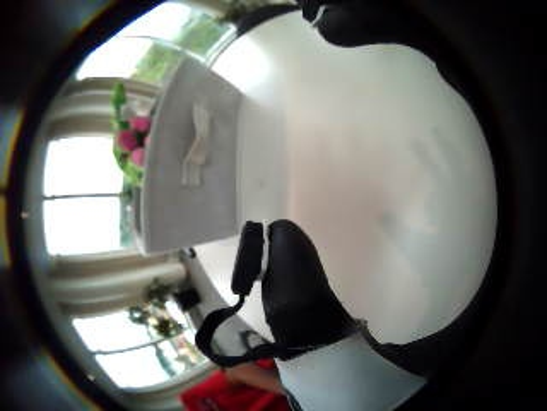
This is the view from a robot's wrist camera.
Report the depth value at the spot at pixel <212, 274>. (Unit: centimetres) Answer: 28.6
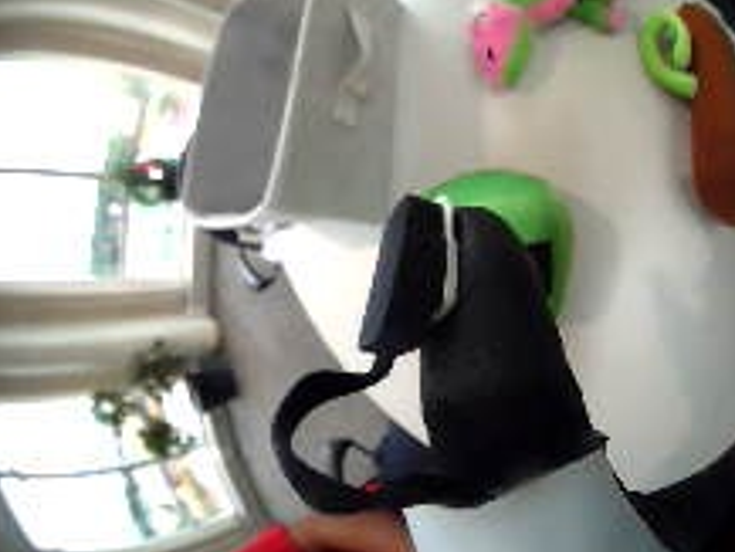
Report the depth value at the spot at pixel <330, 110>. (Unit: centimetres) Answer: 17.5
